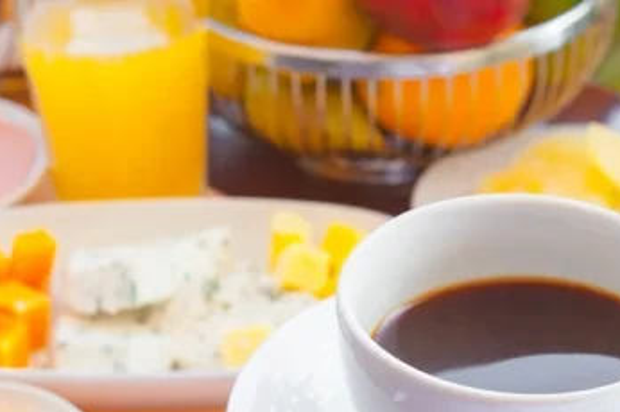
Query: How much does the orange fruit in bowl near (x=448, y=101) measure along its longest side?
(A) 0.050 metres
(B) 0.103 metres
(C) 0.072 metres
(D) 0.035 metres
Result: C
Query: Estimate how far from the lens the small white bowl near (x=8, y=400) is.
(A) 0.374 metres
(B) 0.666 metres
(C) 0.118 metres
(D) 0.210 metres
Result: B
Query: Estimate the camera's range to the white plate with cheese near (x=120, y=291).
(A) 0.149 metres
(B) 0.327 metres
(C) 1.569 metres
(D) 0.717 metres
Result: D
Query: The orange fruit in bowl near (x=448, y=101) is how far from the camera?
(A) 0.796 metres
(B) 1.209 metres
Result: A
